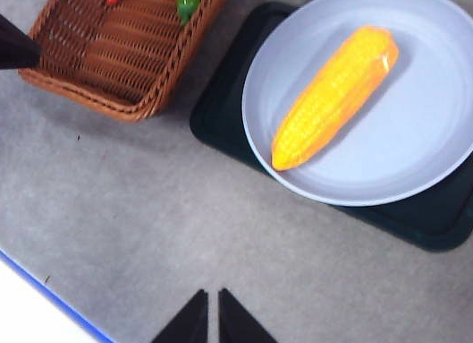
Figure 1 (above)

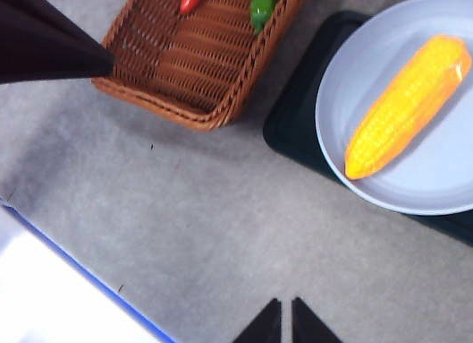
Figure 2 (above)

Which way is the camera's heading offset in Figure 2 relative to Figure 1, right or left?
left
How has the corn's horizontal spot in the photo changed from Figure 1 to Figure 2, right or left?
right
